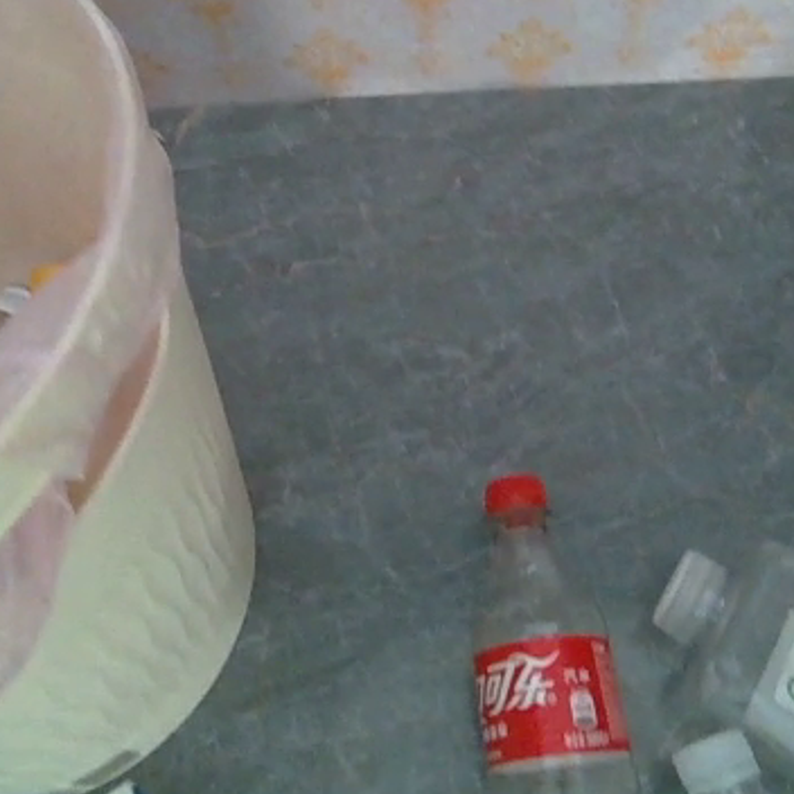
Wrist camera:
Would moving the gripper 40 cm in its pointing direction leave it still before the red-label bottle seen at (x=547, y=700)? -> Nope.
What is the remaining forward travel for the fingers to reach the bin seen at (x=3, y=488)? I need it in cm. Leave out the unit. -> 8.0
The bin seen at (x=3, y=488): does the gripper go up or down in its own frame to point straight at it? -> down
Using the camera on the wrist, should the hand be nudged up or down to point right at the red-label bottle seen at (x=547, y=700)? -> down
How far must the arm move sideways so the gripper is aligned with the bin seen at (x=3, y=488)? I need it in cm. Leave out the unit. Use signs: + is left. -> 8.4
